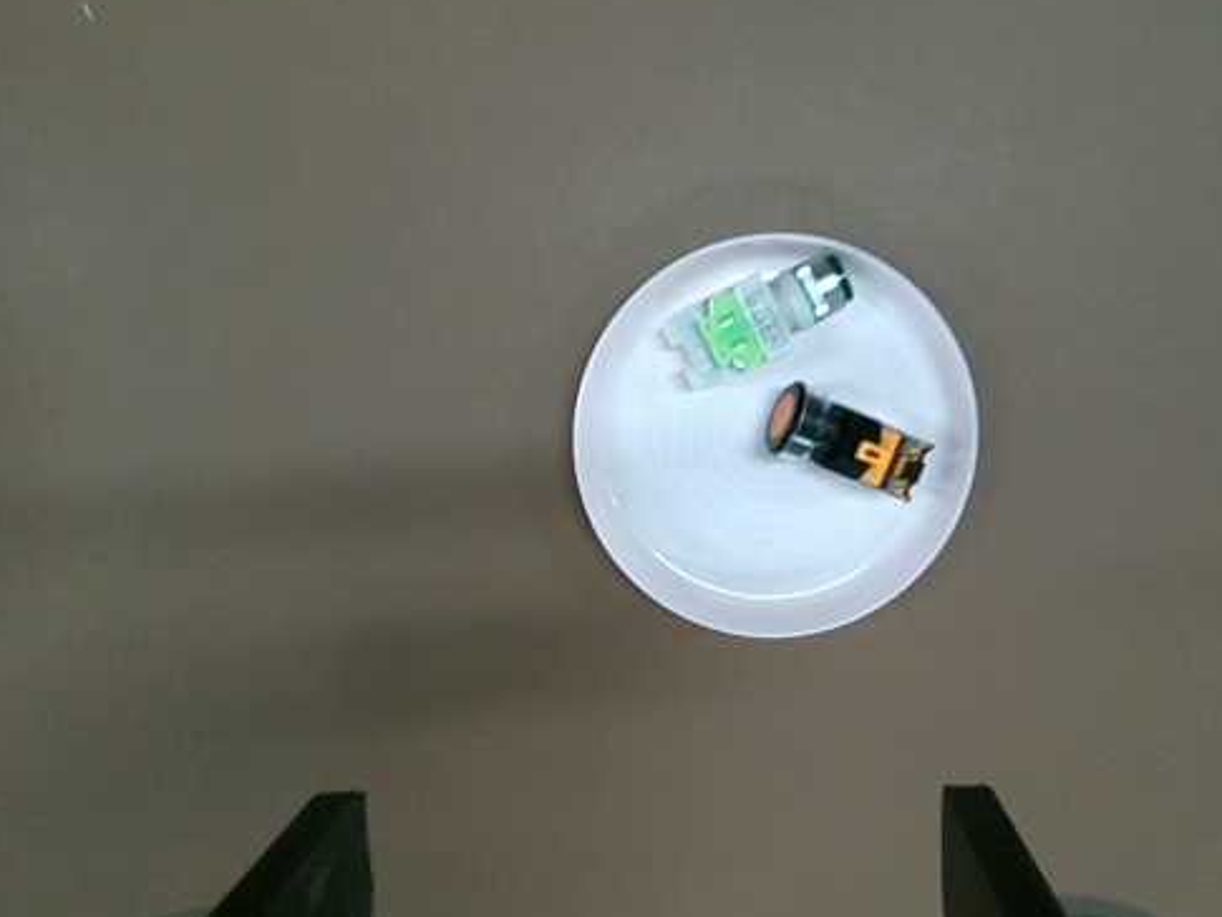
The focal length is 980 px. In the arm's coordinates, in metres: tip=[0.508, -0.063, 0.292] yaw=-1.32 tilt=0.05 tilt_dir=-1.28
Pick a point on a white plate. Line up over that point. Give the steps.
White plate: pixel (689, 474)
Going straight down, the gripper lands at: (657, 509)
Offset right in the picture ≈ 0.015 m
Offset up in the picture ≈ 0.016 m
Picture right, in the arm's axes = (cos(yaw), sin(yaw)) = (cos(-1.32), sin(-1.32)) = (0.248, -0.969)
Picture up, in the arm's axes = (-sin(yaw), cos(yaw)) = (0.969, 0.248)
Move = offset right × picture right + offset up × picture up = 0.015 × (0.248, -0.969) + 0.016 × (0.969, 0.248) = (0.019, -0.011) m
Target = tip + move = (0.508, -0.063) + (0.019, -0.011) = (0.527, -0.074) m
Length of the move = √(0.019² + (-0.011)²) = 0.022 m
Lined up to begin with (within 0.02 m)? 0.022 ≥ 0.02, so no
